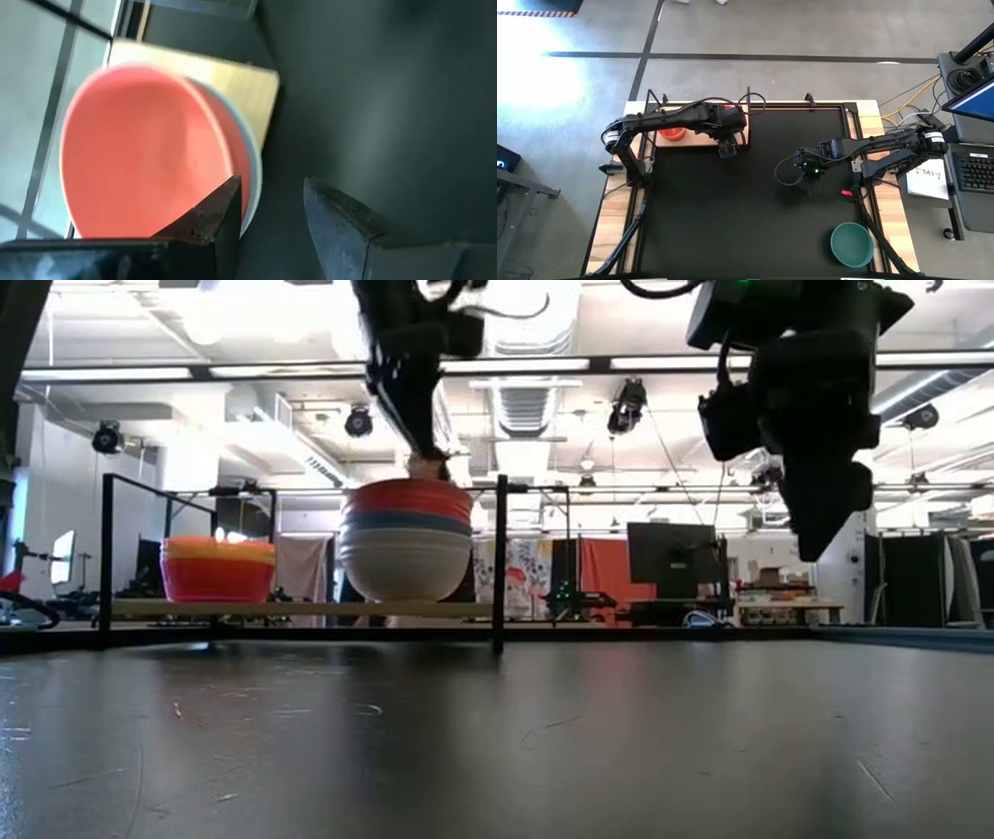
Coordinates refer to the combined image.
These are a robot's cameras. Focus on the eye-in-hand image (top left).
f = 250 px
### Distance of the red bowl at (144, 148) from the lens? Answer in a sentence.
The red bowl at (144, 148) sits about 0.222 m away.

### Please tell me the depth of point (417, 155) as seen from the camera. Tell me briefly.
Roughly 0.268 m from the viewpoint.

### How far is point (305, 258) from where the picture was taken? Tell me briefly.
Roughly 0.301 m.

